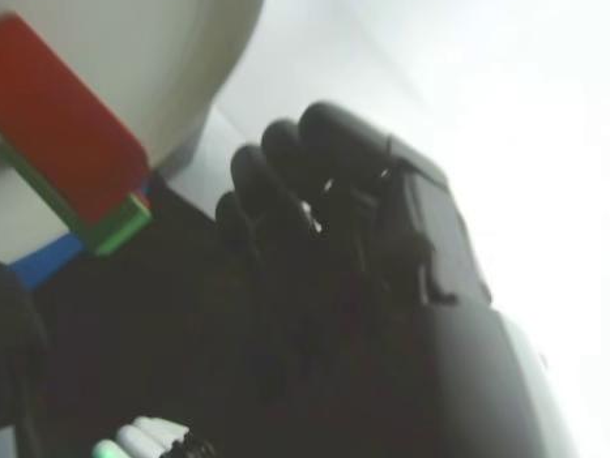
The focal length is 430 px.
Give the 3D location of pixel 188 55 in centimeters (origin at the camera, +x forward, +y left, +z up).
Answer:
(23.1, 6.3, 9.4)

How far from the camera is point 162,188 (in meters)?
0.47

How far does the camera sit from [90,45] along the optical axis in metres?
0.18

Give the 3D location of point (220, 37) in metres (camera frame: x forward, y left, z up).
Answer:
(0.222, 0.044, 0.099)

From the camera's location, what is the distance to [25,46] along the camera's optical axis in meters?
0.14

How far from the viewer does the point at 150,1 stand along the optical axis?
0.18m

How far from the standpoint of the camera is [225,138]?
1.487 ft

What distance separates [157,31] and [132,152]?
0.10m

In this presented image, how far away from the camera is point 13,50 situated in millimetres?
134

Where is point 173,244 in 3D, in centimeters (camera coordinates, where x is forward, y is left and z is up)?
(45.7, 14.1, -1.7)

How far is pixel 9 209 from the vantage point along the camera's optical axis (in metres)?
0.21

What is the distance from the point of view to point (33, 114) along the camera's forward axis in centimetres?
13.2

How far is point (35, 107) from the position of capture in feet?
0.44
